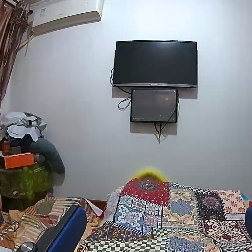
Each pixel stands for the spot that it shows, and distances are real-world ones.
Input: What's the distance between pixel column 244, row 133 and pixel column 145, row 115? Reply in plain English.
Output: Close to 0.93 m.
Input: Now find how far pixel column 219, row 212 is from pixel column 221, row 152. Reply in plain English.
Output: Somewhere around 0.90 m.
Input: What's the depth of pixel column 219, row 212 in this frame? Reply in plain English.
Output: I'd estimate 0.77 m.
